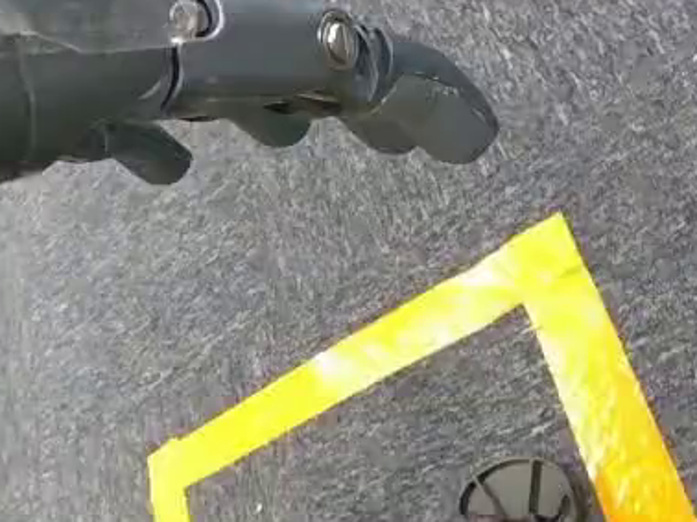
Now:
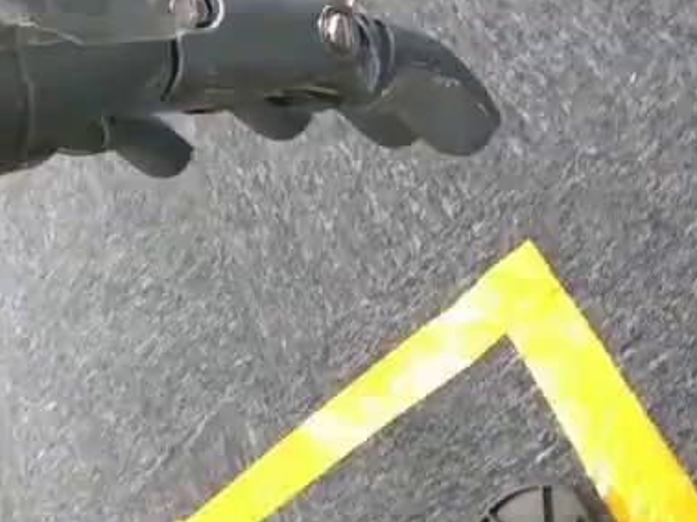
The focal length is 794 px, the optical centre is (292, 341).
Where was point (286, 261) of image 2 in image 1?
[312, 196]
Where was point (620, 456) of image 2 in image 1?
[614, 442]
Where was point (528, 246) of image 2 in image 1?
[558, 218]
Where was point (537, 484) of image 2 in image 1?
[528, 457]
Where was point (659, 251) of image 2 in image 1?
[689, 244]
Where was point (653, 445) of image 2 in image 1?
[648, 437]
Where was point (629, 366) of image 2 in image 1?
[639, 354]
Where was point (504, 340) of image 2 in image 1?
[518, 310]
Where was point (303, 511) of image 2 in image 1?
[296, 447]
